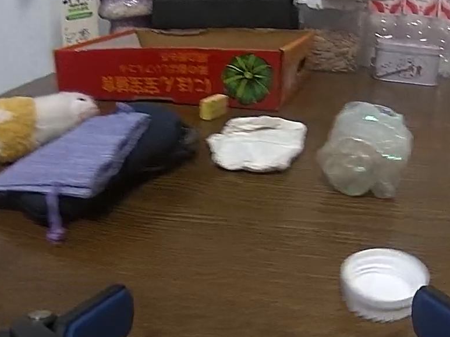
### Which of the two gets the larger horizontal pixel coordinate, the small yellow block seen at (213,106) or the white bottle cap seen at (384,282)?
the white bottle cap

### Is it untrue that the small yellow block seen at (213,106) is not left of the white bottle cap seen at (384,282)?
yes

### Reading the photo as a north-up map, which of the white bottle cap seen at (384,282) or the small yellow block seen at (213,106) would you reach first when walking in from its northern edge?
the small yellow block

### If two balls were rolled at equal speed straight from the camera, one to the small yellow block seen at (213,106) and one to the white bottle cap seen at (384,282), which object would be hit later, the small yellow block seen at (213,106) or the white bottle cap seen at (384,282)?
the small yellow block

